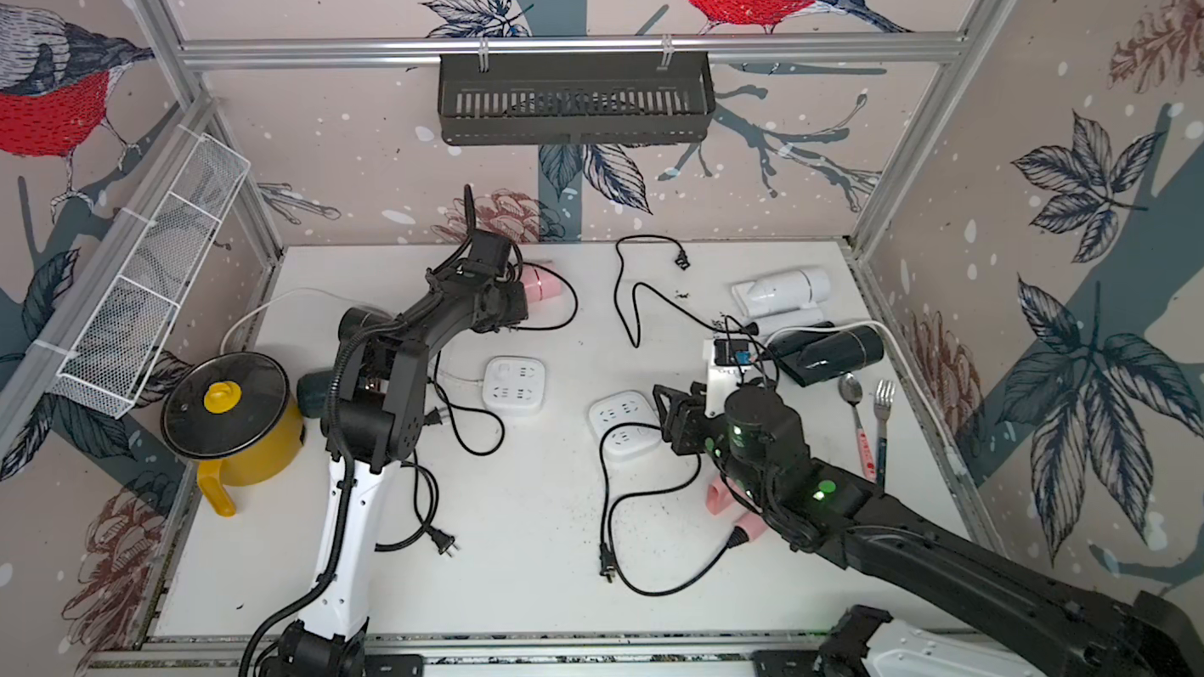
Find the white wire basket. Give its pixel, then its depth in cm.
(107, 366), 73.2 cm
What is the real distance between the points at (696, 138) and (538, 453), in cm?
53.0
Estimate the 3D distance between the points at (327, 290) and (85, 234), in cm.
42.9
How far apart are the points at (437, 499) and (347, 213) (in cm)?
60.1
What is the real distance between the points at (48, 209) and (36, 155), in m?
0.062
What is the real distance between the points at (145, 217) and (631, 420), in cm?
73.0
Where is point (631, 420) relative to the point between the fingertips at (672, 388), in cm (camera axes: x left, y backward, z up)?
3.3, -13.0, -6.9
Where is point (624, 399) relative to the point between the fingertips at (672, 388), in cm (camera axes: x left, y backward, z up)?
4.1, -15.8, -4.1
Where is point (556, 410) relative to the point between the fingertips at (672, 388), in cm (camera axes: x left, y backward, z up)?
14.6, -17.8, -6.2
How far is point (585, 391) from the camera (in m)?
0.999
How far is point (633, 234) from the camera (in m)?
1.241
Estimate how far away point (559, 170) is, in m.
1.154
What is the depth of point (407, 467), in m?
0.929
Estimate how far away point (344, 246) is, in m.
1.241
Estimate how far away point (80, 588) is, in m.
0.761
